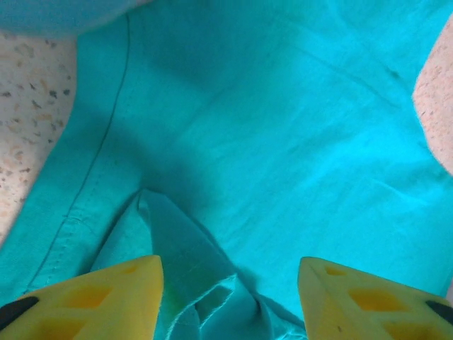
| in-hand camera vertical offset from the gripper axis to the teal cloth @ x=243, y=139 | 16 mm up |
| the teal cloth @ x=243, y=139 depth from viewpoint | 159 mm |
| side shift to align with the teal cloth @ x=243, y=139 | 7 mm right |
